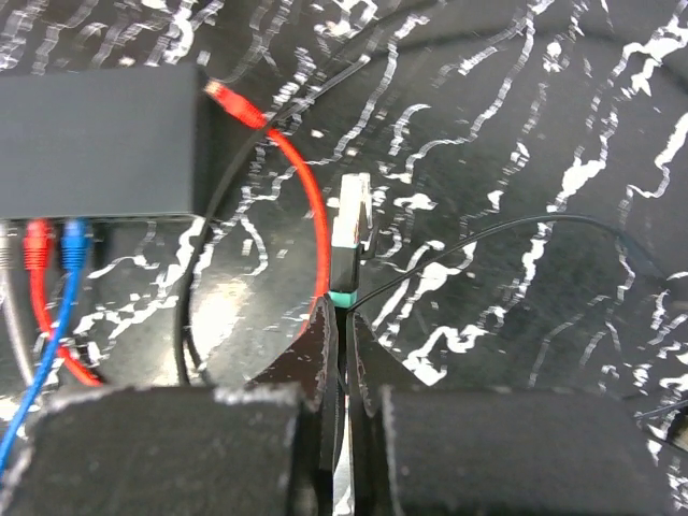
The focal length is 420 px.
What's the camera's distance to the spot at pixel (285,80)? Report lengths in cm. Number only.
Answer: 28.8
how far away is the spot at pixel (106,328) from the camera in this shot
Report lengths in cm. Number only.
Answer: 28.8
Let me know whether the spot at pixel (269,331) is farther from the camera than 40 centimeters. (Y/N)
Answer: N
